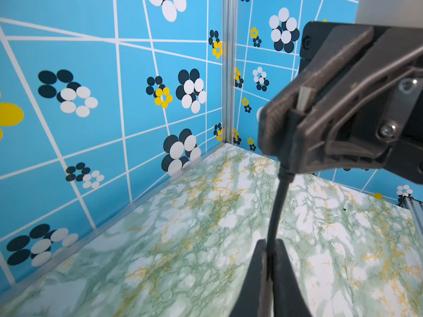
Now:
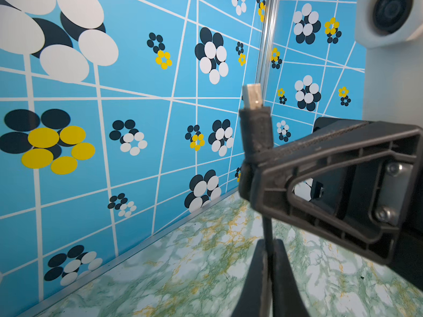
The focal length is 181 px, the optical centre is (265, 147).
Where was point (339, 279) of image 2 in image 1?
[325, 214]
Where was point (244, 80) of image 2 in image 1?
[208, 17]
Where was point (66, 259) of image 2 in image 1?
[30, 240]
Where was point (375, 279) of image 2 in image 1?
[355, 209]
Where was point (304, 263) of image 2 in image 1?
[292, 205]
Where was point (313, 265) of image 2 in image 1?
[300, 205]
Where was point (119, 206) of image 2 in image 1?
[81, 177]
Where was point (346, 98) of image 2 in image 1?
hidden
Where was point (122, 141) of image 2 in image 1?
[61, 100]
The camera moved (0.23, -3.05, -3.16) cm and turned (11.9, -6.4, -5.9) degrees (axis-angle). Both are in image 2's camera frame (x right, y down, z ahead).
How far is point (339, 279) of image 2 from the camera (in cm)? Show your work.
Match in image 1: (325, 214)
Lens distortion: small, but non-square pixels can throw off triangulation
Depth ~ 48.2 cm
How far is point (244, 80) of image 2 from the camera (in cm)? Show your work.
Match in image 1: (208, 17)
Lens distortion: small, but non-square pixels can throw off triangulation
Depth ~ 66.4 cm
